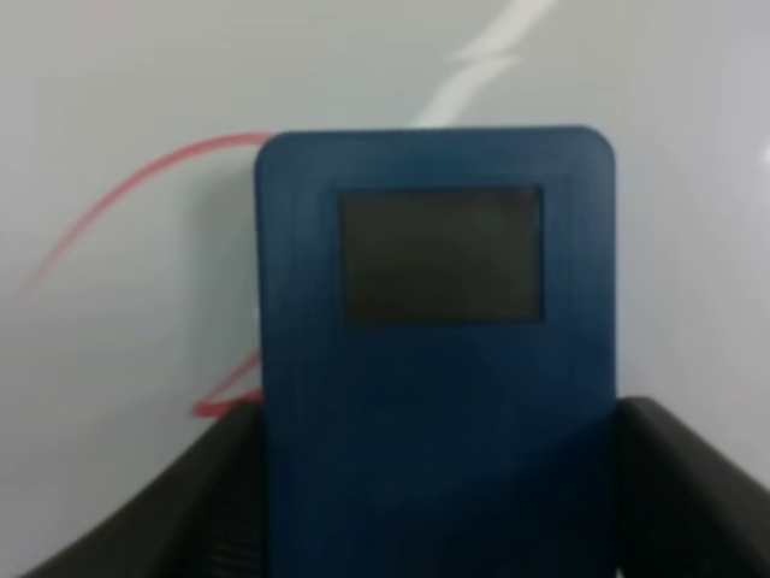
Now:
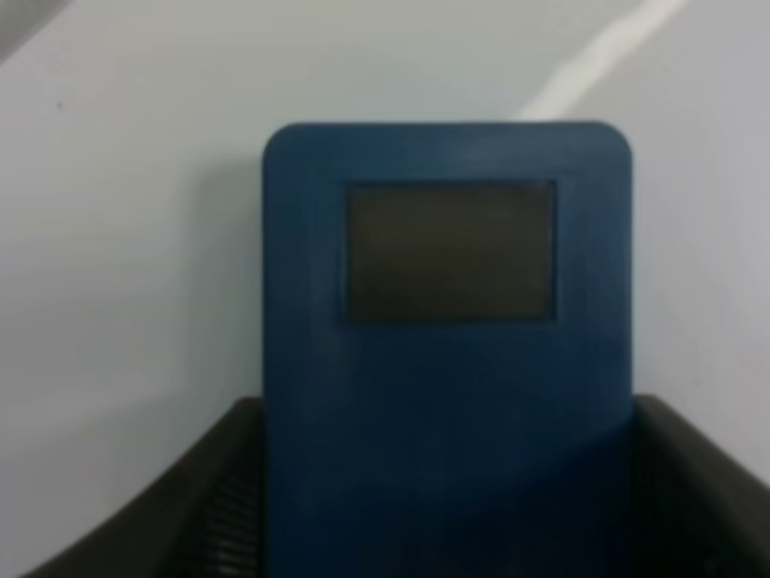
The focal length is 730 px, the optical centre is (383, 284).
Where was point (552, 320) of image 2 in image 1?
moved
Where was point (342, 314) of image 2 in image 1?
moved
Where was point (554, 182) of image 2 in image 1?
moved
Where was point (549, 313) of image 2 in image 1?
moved
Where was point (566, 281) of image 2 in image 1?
moved
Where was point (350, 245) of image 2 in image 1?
moved
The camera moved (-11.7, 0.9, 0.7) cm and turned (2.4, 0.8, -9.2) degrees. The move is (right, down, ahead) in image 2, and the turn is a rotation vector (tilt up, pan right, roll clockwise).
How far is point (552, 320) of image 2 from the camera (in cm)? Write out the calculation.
Same point in image 1: it moved, so can't triangulate
Depth by eye ≈ 10.3 cm
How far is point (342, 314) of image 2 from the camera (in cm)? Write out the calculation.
Same point in image 1: it moved, so can't triangulate
Depth by eye ≈ 10.3 cm
